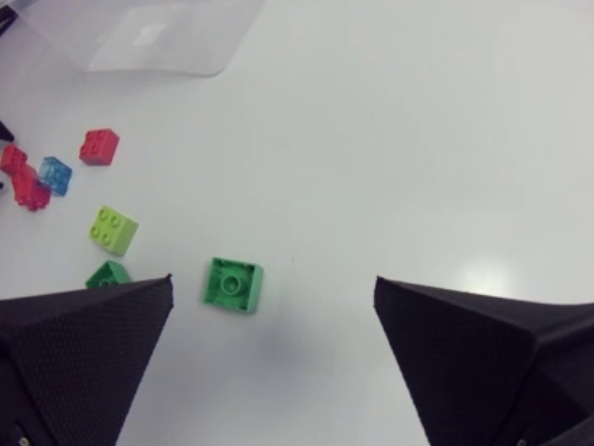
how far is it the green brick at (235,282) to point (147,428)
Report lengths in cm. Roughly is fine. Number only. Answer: 14
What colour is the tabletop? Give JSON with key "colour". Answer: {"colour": "white"}
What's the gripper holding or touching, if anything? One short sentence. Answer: The gripper isn't holding anything.
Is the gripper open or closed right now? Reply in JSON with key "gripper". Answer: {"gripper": "open"}
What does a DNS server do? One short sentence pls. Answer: It translates domain names into IP addresses.
